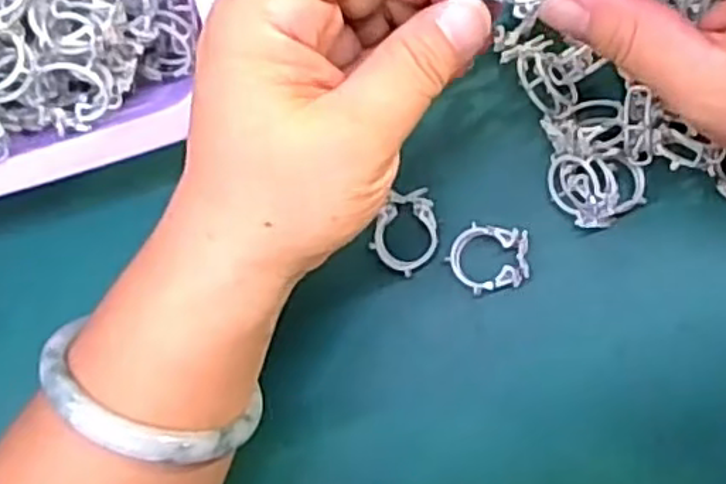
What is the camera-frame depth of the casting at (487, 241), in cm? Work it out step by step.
Edge pixels: (447, 260), (529, 260)
Physical size parallel to the image plane ≈ 3.1 cm
Apparent size = 529 − 447 = 82 px
Focal length ≈ 800 px
Distance from the camera = focal length × physical size / apparent size = 800 × 3.1 / 82 = 30.2 cm
